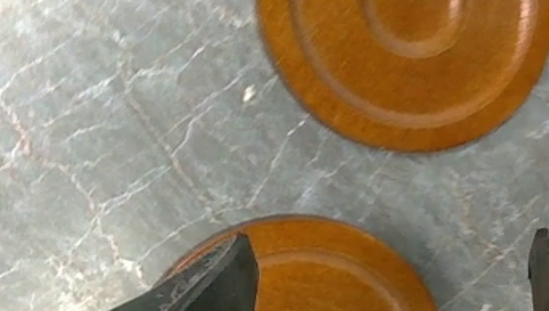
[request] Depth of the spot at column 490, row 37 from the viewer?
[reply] 0.239 m.
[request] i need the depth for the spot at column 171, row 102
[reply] 0.237 m.
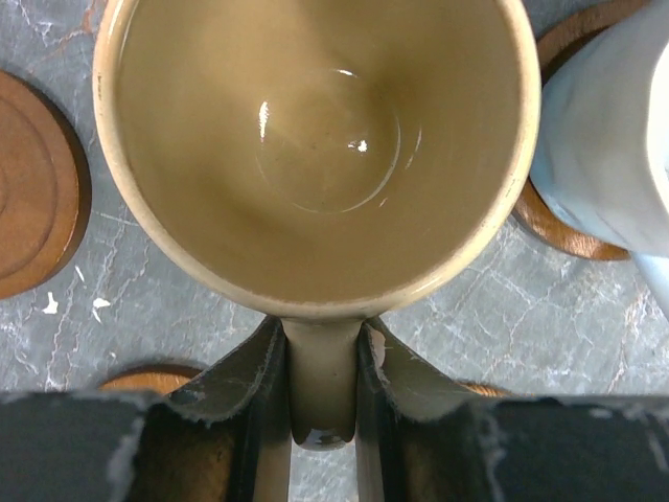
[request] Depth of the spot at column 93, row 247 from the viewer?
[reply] 0.214 m.
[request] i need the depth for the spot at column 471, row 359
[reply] 0.221 m.
